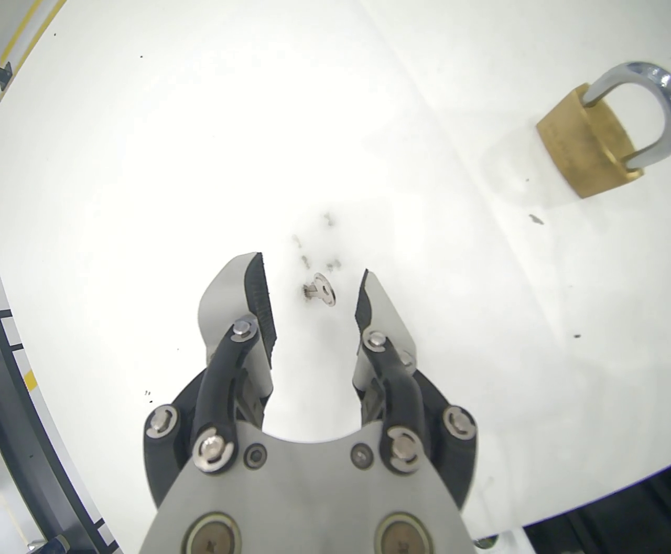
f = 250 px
Tell me how far into the scene the key seen at (320,288) sits, measured from the camera.
[A] 268 mm
[B] 475 mm
[C] 151 mm
C

Estimate how far from the lens the spot at pixel (194,127) is.
[A] 682 mm
[B] 172 mm
[C] 272 mm
[D] 431 mm
B

Depth check: which is nearer the camera, the spot at pixel (192,270) or the spot at pixel (336,124)?
[A] the spot at pixel (336,124)
[B] the spot at pixel (192,270)
A

Now determine: the spot at pixel (72,105) or the spot at pixel (415,24), which is farther from the camera?
[A] the spot at pixel (415,24)
[B] the spot at pixel (72,105)
B

